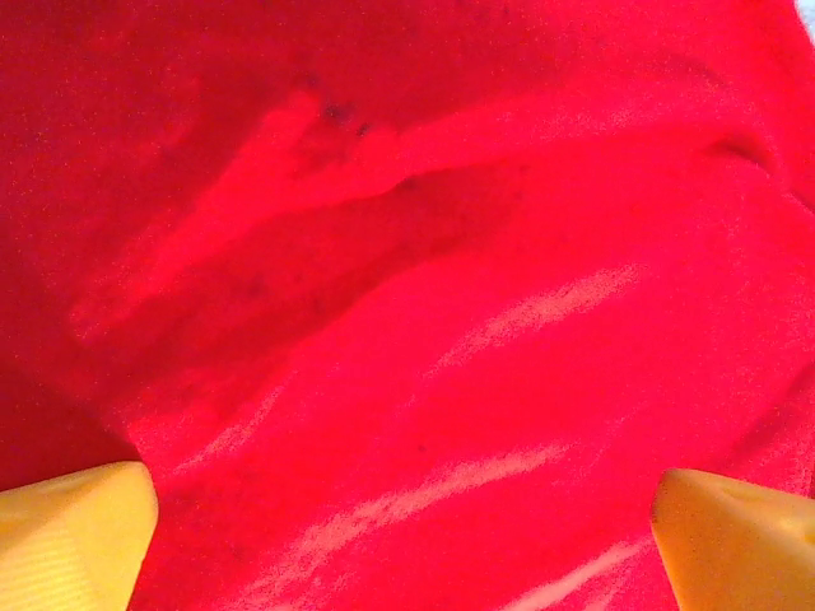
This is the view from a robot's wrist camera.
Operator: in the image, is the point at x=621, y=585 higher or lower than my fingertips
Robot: lower
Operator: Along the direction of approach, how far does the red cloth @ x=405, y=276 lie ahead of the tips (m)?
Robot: 0.044 m
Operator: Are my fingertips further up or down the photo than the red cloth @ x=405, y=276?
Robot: down
